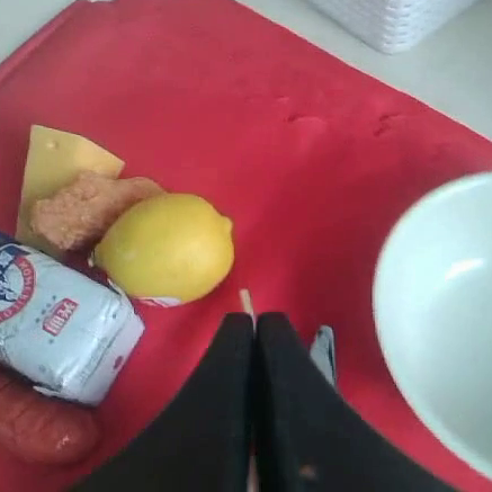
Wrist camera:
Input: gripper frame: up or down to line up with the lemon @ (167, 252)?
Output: Down.
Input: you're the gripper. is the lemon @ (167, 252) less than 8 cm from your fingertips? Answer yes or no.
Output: No.
